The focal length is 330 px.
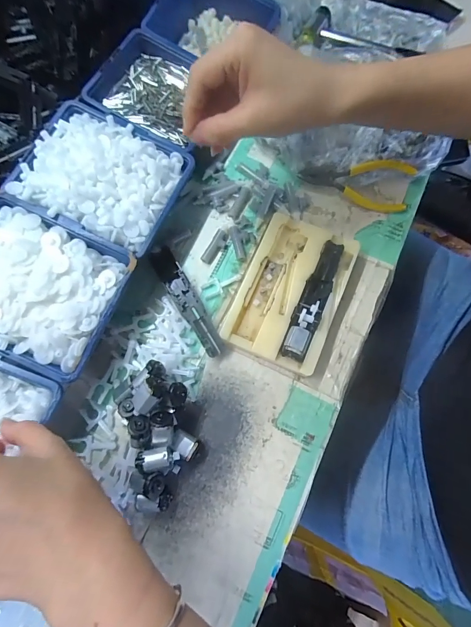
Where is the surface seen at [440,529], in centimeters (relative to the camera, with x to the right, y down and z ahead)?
(20.1, 21.2, 33.0)

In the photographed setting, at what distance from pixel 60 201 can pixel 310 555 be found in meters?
0.63

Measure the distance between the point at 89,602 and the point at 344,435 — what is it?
0.35 metres

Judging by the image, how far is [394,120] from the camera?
25.7 cm

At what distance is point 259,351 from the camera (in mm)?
292

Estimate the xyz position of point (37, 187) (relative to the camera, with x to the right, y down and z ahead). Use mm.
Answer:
(-175, -111, 283)

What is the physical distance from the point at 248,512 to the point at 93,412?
0.523ft

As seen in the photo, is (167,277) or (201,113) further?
(167,277)

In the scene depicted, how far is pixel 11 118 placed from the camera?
0.34 meters

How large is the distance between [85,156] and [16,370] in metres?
0.19

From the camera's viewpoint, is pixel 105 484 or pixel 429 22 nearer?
pixel 105 484

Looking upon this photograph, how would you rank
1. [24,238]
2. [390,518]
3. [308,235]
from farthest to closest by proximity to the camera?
[390,518] > [308,235] > [24,238]

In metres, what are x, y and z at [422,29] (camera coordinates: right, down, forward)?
(0.202, -0.308, 0.349)

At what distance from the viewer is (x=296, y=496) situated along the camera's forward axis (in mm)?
279

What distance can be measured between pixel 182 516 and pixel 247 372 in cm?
13.1

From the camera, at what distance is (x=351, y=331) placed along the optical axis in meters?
0.31

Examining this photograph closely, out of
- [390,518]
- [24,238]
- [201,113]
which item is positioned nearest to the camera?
[201,113]

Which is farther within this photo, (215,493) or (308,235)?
(308,235)

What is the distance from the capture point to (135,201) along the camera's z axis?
29.2cm

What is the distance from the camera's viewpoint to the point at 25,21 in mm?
356

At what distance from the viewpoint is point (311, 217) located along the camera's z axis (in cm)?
34.7

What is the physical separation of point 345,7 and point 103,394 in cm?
51.0

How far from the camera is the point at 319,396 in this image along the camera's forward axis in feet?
0.98
